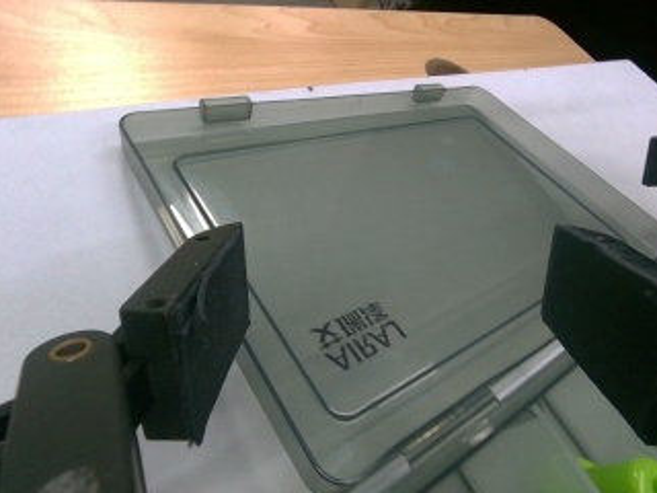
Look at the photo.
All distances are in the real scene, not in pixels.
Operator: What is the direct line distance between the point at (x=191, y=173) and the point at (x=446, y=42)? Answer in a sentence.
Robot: The direct distance between the point at (x=191, y=173) and the point at (x=446, y=42) works out to 28.1 cm.
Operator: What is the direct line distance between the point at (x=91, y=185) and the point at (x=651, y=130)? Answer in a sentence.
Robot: The direct distance between the point at (x=91, y=185) and the point at (x=651, y=130) works out to 40.2 cm.
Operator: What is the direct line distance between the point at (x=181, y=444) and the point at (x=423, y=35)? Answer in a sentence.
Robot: The direct distance between the point at (x=181, y=444) and the point at (x=423, y=35) works out to 33.9 cm.
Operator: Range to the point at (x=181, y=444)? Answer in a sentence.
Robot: Looking through the camera, the point at (x=181, y=444) is about 11.5 cm away.
